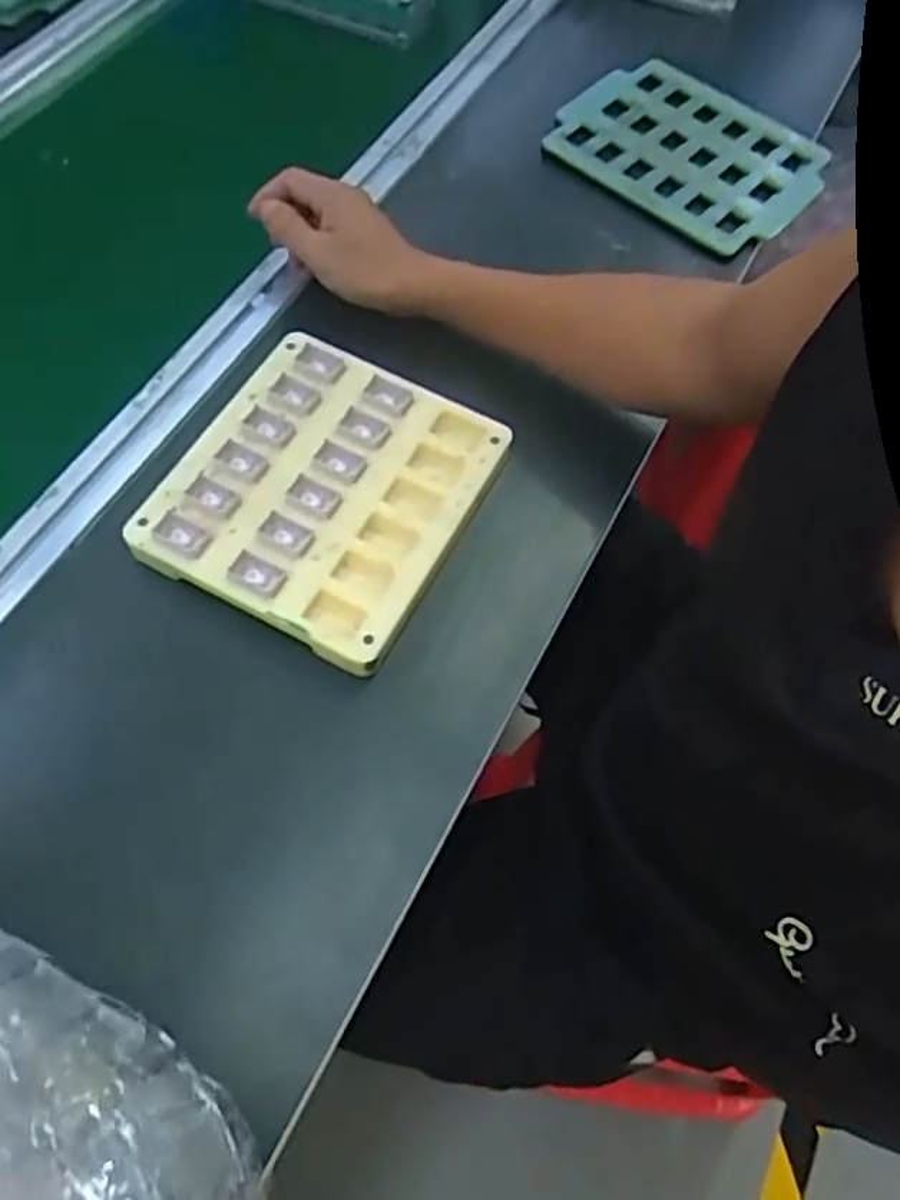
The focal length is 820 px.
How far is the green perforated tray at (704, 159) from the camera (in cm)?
73.9
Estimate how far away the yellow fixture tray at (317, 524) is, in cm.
53.7
